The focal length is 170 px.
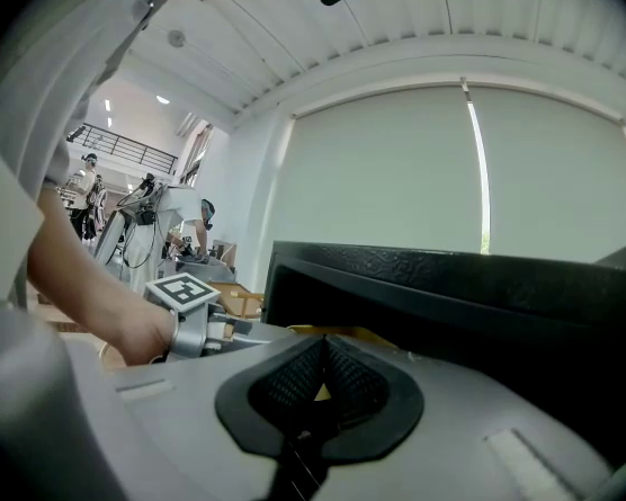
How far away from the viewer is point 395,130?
1.03 meters

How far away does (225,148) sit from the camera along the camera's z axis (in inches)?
86.41

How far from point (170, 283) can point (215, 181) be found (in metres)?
2.54

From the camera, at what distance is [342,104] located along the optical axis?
52.50 inches

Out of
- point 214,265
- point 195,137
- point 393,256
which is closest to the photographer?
point 393,256

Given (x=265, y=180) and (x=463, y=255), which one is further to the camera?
(x=265, y=180)

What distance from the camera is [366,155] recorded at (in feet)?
3.77

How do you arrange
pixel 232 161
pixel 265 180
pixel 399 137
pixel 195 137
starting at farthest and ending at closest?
1. pixel 195 137
2. pixel 232 161
3. pixel 265 180
4. pixel 399 137

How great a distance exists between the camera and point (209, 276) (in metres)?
1.27

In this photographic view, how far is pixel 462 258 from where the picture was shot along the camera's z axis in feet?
0.19

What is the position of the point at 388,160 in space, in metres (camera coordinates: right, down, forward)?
(0.527, -0.638, 1.047)

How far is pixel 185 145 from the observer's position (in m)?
5.02

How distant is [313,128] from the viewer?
1.50 metres

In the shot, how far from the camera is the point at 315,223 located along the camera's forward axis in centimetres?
134.3

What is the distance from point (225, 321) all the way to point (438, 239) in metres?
1.06

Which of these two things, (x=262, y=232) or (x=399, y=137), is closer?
(x=399, y=137)

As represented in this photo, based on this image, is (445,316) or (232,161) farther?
(232,161)

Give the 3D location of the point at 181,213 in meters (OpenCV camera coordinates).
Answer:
(-1.010, -0.285, 1.126)

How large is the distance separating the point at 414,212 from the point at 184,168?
716.3 cm

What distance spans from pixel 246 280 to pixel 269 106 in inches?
79.81

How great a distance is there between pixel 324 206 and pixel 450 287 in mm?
1301

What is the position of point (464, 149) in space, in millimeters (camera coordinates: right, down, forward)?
(951, -654, 752)

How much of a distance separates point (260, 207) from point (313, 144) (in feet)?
2.58
